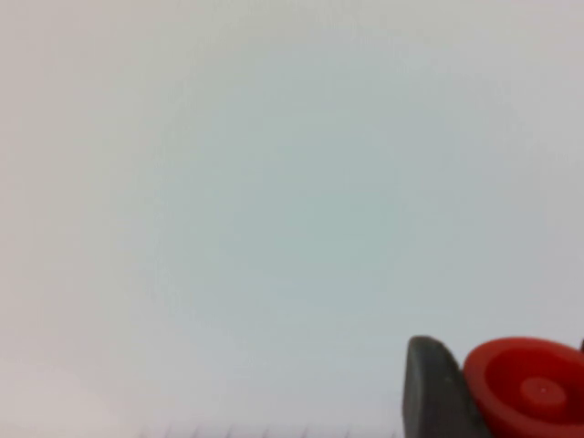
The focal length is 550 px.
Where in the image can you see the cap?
[529,388]

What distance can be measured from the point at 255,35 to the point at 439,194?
7.45 inches

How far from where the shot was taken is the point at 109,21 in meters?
0.45

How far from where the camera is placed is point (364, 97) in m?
0.42

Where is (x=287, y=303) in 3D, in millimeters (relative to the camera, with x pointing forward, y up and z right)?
(485, -68, 3)

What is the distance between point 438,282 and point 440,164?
9.4 centimetres

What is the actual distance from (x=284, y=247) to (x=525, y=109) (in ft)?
0.70

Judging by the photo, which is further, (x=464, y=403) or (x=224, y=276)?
(x=224, y=276)

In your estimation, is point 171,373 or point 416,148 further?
point 171,373

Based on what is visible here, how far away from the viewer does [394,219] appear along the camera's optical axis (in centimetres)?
43.1

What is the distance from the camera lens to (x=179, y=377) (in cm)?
52.0

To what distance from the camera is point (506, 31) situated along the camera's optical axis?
1.303 ft

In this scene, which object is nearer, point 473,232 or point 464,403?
point 464,403

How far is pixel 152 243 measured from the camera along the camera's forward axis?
0.50m

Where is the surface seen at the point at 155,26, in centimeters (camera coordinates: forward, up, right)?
(44.7, 16.1, -10.4)

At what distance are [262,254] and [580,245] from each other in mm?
248

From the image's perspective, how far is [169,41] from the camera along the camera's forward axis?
17.58 inches

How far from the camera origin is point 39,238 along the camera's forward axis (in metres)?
0.52
